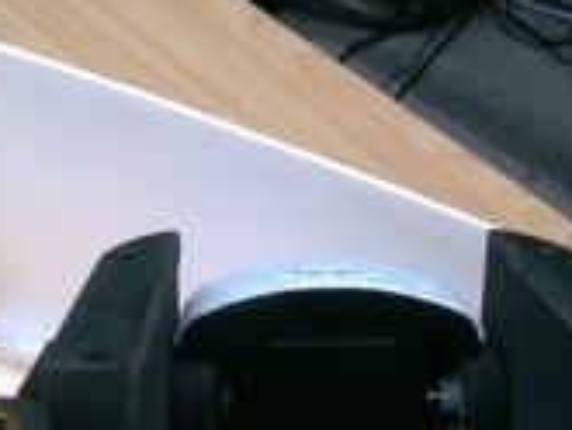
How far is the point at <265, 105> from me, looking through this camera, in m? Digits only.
0.472
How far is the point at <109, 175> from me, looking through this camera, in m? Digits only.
0.261
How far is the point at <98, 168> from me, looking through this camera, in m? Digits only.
0.261
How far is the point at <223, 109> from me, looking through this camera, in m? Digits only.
0.462
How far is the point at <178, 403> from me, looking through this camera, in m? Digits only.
0.090
